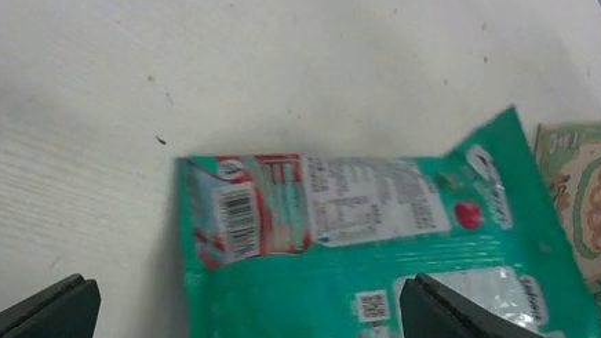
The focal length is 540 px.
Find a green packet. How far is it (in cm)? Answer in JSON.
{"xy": [301, 246], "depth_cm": 23.3}
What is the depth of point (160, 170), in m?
0.25
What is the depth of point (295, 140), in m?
0.30
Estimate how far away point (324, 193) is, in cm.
24.1
